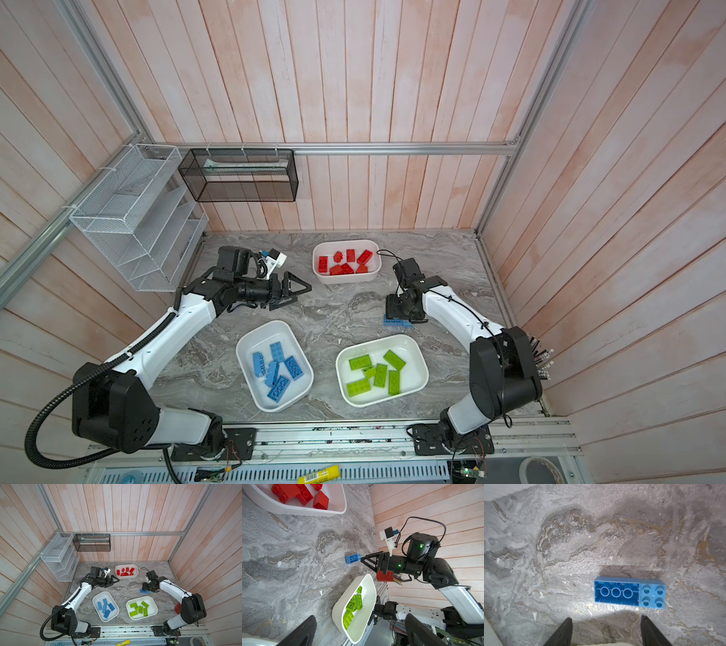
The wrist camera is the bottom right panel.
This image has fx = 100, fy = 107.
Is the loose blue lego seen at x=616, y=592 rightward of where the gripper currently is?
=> yes
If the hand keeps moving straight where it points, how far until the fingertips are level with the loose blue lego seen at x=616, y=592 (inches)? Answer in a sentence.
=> Looking down the gripper's axis, the fingertips are behind the loose blue lego seen at x=616, y=592 by 2.1 inches.
